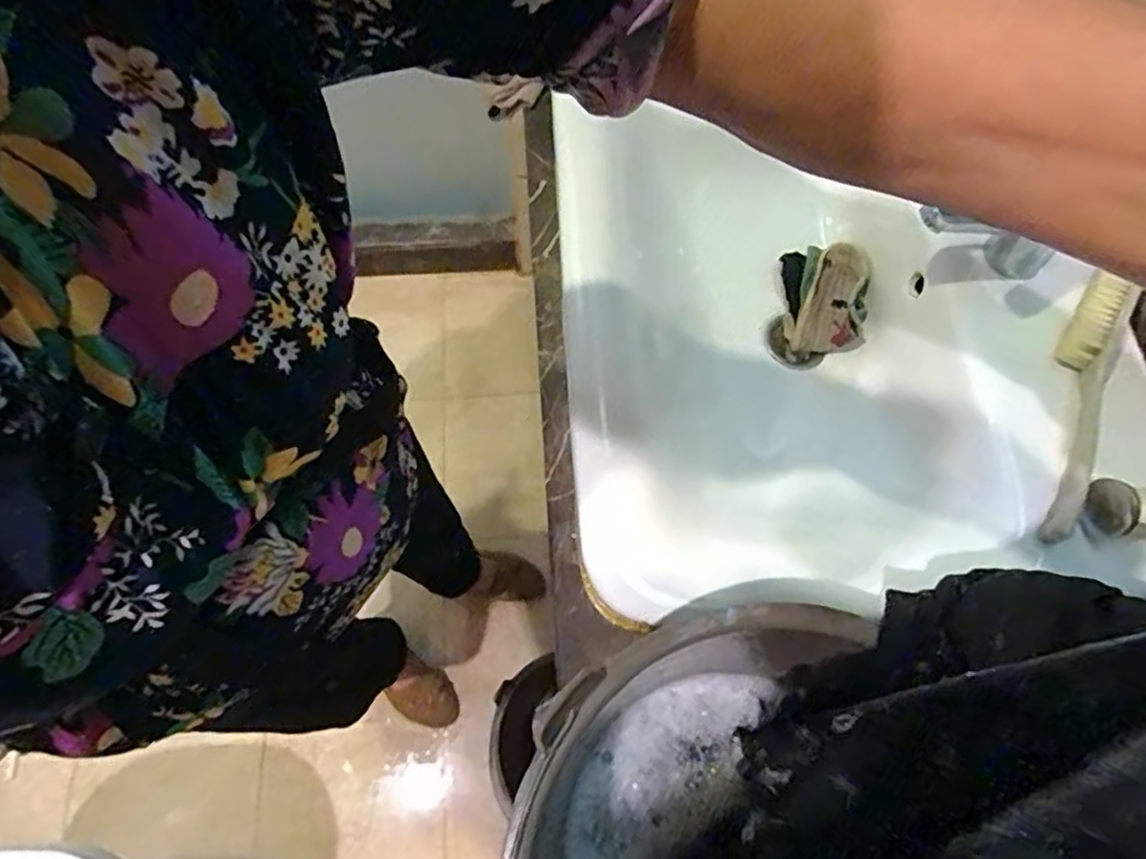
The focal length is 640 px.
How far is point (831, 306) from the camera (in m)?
0.607
